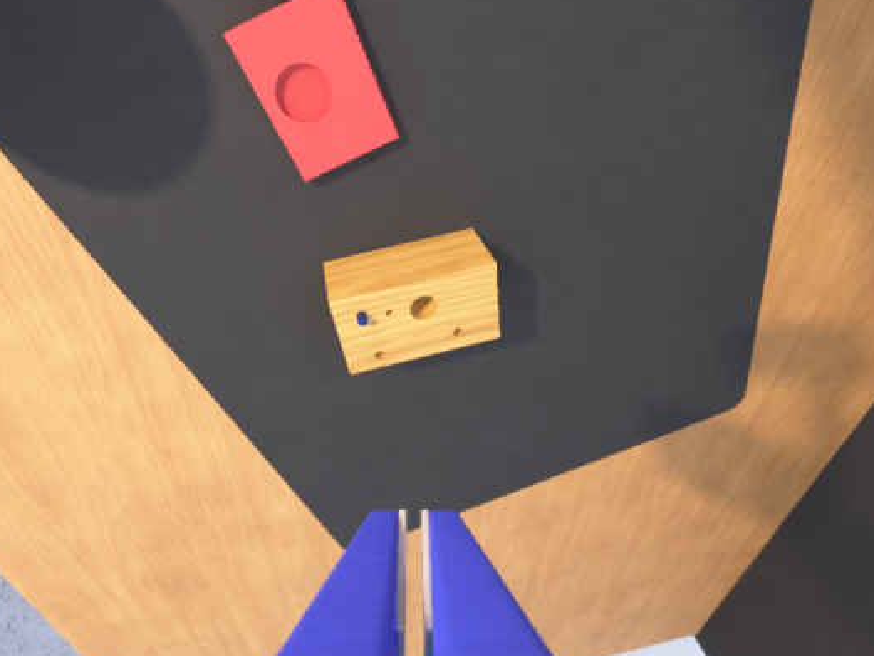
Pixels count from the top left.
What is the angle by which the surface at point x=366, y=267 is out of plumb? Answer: ~0 deg
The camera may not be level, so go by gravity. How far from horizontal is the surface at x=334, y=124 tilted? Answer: ~0 deg
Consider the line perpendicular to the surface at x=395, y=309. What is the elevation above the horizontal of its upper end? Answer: ~86 deg
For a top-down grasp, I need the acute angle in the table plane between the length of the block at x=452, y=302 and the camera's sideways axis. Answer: ~7 deg
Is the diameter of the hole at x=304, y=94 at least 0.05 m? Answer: no
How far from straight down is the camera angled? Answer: ~40 deg
